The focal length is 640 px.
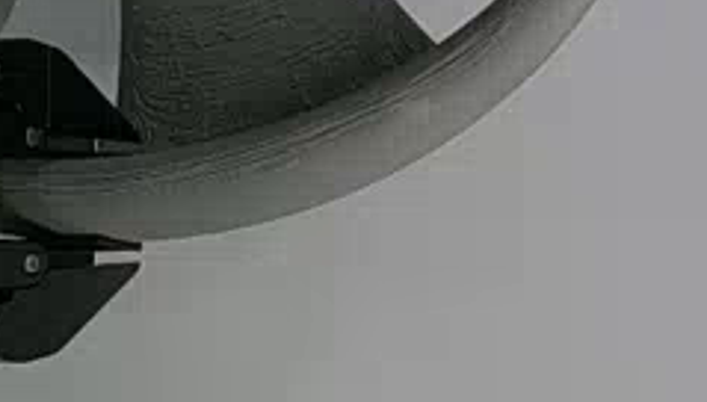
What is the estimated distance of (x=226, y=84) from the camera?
150 millimetres

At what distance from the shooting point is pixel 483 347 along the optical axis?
0.290 m

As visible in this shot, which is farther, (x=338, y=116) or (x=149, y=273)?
(x=149, y=273)

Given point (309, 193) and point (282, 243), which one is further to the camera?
point (282, 243)

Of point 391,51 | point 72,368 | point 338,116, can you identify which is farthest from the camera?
point 72,368

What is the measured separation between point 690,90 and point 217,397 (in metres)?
0.273

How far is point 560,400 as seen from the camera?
11.18 inches

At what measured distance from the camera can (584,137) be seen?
1.010ft

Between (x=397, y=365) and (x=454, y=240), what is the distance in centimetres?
6.3

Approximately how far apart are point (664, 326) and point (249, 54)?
0.778 feet

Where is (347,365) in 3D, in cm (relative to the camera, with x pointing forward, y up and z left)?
(29.1, -7.5, 0.2)

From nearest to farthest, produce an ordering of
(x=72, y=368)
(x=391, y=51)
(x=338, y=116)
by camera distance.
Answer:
(x=338, y=116) → (x=391, y=51) → (x=72, y=368)

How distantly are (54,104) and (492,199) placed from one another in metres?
0.219

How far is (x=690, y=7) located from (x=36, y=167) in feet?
1.054

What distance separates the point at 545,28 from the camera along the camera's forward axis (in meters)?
0.125

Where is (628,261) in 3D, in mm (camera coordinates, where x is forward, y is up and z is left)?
(295, -29, -131)

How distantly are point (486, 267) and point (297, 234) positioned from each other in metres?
0.090

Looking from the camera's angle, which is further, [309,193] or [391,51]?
[391,51]

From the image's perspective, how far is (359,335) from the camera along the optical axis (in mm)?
293

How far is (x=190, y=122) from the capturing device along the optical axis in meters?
0.149

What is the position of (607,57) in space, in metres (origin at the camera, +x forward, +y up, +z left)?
(0.316, 0.073, -0.129)

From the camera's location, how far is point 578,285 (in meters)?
0.294

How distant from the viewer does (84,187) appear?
0.117m
